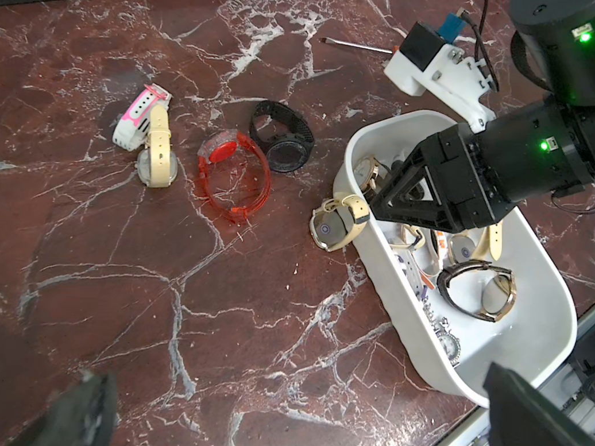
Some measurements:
Input: For alignment with the red watch located at (235,177), would you move the gripper left or right?
[A] right [B] left
Output: B
Input: Along the approach direction, how far is the red watch located at (235,177) past the fingertips?
[A] 0.27 metres [B] 0.17 metres [C] 0.43 metres [D] 0.11 metres
Output: A
Input: Work out how far the gripper fingertips are from the beige watch located at (157,150).
[A] 0.14 metres [B] 0.24 metres
Output: B
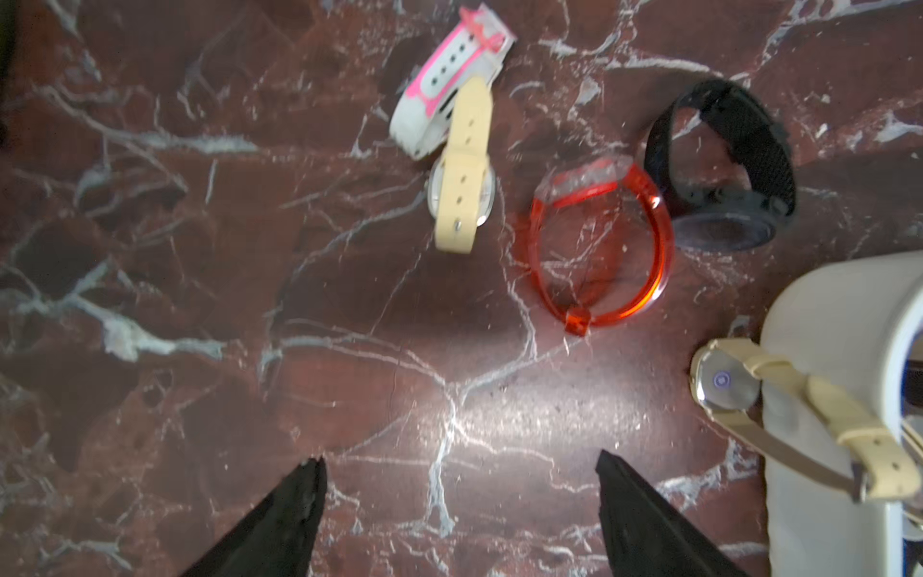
Input: For alignment with the small tan watch located at (726,382), would you move the gripper left or right?
[A] left [B] right
Output: B
Input: Along the approach direction, how far is the cream watch located at (462,190) past the fingertips?
[A] 0.19 metres [B] 0.10 metres [C] 0.37 metres [D] 0.05 metres
Output: D
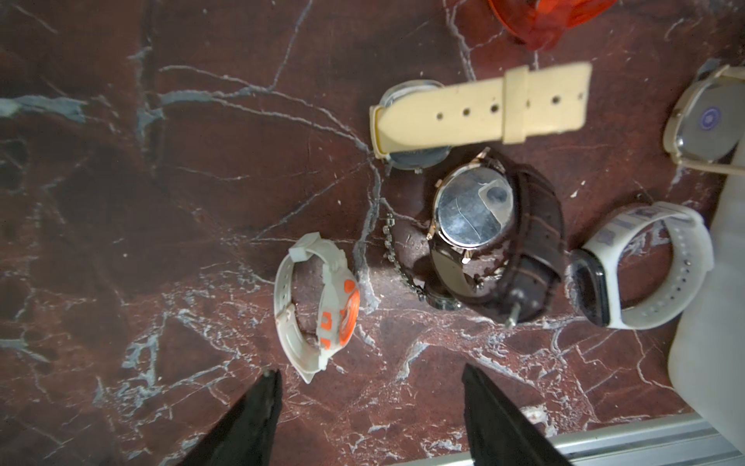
Input: For alignment with the cream-strap watch located at (480,108), would you move the gripper left or right?
[A] right [B] left
Output: A
Input: Along the approach direction, how far is the face-down brown watch located at (484,226) past the fingertips?
[A] 0.10 metres [B] 0.05 metres [C] 0.18 metres
Output: B
